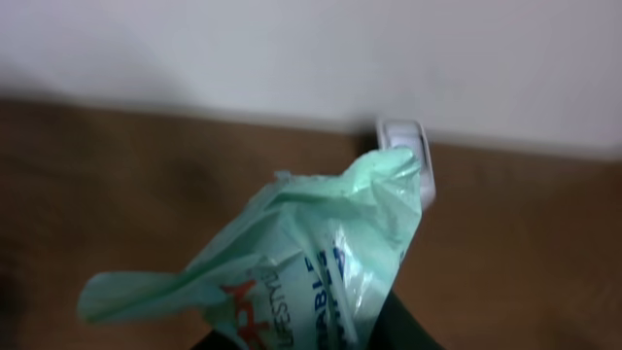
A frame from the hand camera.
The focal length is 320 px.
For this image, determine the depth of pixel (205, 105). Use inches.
Close to 18.4 inches.
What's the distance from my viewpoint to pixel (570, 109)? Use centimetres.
About 62.6 centimetres from the camera.
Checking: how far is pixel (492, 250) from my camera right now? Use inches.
It's 21.2 inches away.
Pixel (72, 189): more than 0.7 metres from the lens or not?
No
